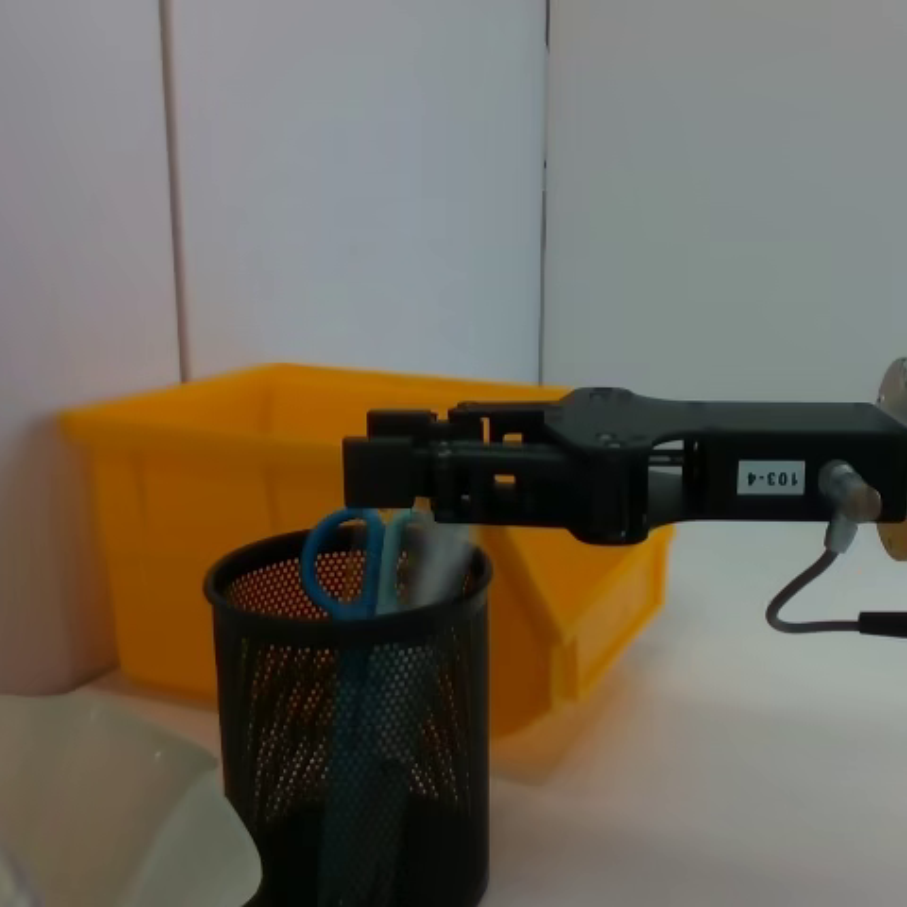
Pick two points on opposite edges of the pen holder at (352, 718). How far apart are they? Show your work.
Physical size ≈ 7.5 cm
Edge pixels: (220, 719), (486, 719)
Size in pixels = 486 − 220 = 266 px
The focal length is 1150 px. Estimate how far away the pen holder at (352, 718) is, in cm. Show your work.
Depth = focal length × physical size / size in pixels = 1150 × 7.5 / 266 = 32.4 cm
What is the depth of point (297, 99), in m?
0.58
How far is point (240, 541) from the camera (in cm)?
44.8
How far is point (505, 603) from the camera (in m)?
0.41
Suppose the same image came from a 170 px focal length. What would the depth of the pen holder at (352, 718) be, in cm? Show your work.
Depth = focal length × physical size / size in pixels = 170 × 7.5 / 266 = 4.8 cm
